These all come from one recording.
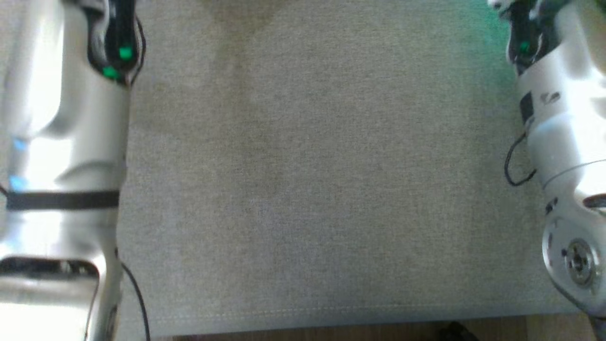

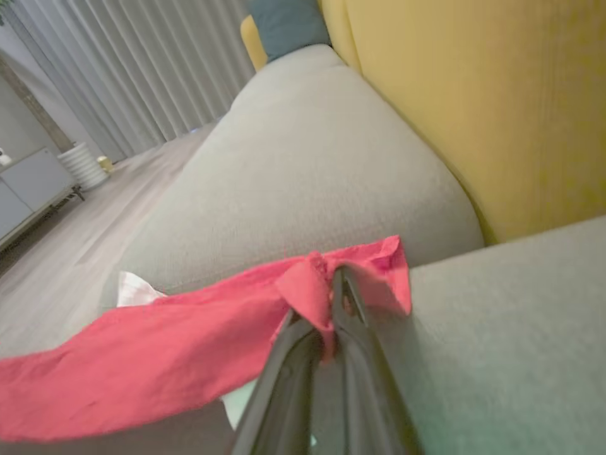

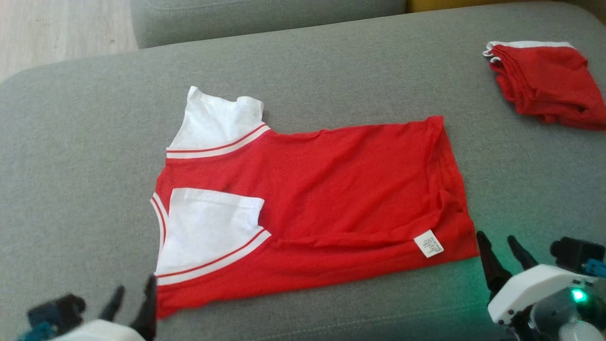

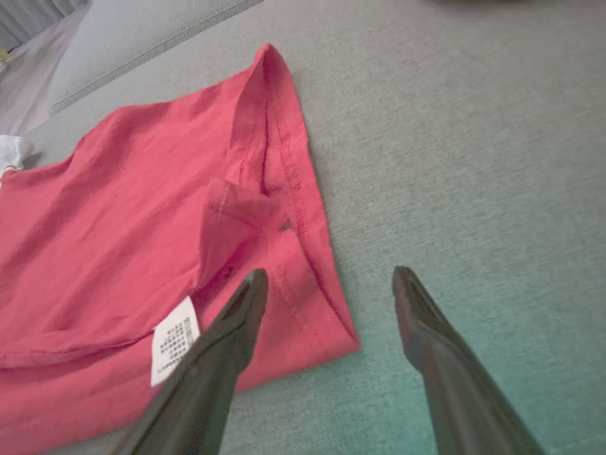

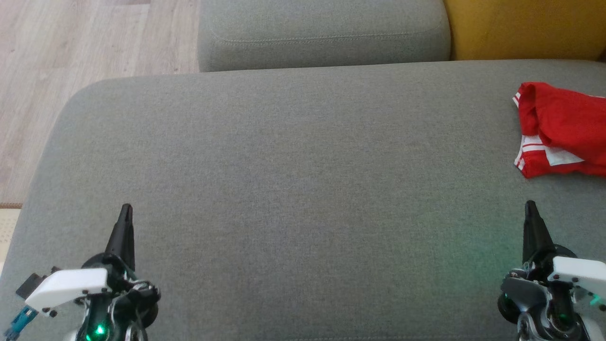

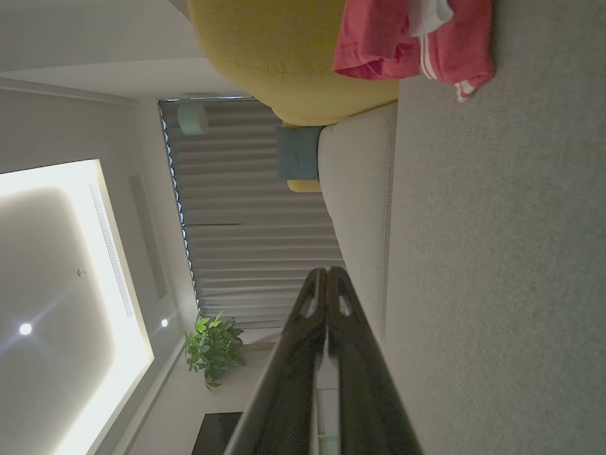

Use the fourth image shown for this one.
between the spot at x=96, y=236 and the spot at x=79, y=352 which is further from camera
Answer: the spot at x=96, y=236
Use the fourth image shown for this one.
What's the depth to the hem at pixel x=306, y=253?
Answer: around 0.16 metres
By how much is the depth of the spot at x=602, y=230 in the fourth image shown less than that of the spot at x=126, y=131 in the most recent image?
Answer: 3.47 metres
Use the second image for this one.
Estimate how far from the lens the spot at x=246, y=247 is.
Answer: around 0.40 metres
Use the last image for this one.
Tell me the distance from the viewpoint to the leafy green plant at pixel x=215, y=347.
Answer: around 3.53 metres
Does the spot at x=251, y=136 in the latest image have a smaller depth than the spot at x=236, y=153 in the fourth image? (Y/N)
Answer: N
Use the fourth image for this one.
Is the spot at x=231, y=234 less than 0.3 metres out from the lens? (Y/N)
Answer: Y
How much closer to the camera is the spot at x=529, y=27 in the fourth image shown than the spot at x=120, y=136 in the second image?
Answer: 3.43 metres
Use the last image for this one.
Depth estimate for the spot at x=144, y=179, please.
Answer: around 3.91 metres
